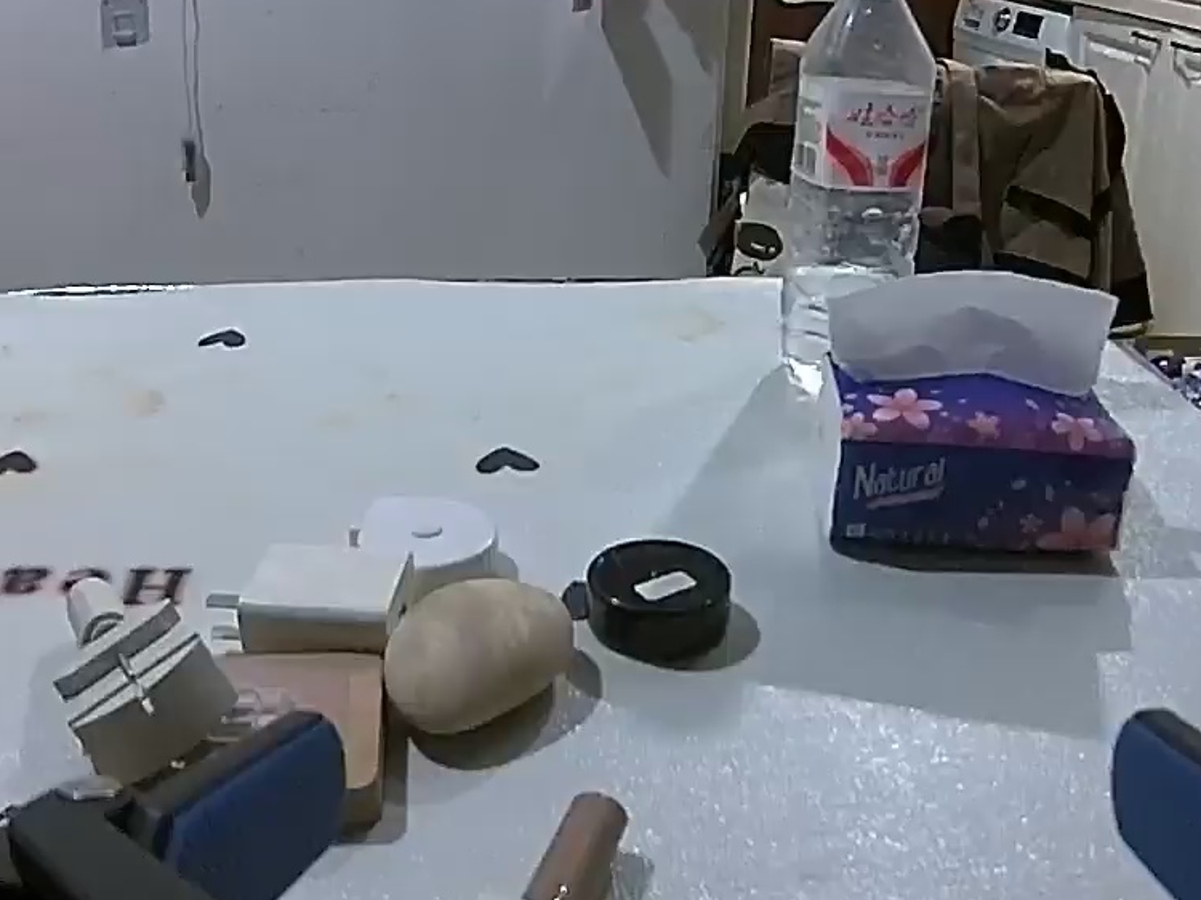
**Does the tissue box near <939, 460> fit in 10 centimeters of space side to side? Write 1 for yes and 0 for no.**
1

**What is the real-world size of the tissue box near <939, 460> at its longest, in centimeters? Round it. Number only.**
11

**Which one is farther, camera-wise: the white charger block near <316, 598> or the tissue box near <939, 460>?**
tissue box

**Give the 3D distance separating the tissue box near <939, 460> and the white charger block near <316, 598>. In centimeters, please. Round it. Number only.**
23

